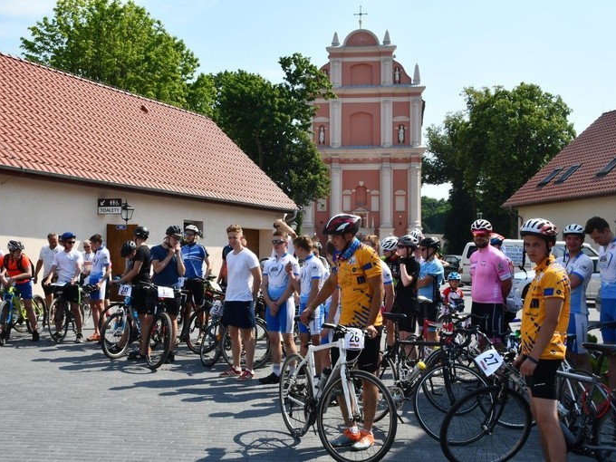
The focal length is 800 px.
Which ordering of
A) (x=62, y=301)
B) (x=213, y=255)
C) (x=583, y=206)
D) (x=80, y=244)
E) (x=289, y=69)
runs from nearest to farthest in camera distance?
(x=62, y=301)
(x=80, y=244)
(x=213, y=255)
(x=583, y=206)
(x=289, y=69)

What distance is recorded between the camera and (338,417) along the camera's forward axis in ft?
22.8

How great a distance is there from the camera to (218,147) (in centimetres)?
3254

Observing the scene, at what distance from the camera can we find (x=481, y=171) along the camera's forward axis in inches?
2360

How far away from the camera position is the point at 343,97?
251 feet

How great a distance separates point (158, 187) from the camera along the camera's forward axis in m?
24.5

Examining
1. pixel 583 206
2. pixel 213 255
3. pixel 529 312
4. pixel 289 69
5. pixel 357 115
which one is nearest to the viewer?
pixel 529 312

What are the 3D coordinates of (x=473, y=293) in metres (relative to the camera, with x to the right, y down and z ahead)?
(1.93, 0.74, 9.43)

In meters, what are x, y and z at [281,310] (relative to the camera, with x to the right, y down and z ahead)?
(-0.36, 1.06, 10.75)

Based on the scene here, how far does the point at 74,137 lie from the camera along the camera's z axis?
23462 mm

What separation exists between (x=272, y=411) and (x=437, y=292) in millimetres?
3326

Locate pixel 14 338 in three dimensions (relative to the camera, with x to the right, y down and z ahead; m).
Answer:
(-5.51, 2.01, 14.97)

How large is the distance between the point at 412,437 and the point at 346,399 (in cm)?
123

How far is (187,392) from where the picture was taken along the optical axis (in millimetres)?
9905

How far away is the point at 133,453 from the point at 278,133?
46.3 m

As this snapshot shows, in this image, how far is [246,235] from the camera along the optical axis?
3193cm

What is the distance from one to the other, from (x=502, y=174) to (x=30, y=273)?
1892 inches

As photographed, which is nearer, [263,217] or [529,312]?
[529,312]

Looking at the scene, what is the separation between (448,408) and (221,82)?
48.8 metres

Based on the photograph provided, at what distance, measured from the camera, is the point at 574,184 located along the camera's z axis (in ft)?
129

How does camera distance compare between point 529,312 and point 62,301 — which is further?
point 62,301

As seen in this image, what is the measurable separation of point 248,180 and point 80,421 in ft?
78.6

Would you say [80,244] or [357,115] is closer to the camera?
[80,244]
